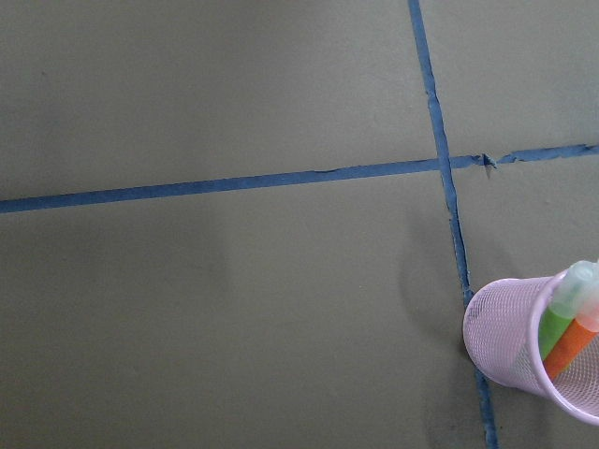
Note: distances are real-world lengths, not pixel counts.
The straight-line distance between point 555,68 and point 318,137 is 22.1 cm.
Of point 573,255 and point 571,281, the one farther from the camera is point 573,255.
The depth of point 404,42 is 38.0 cm.
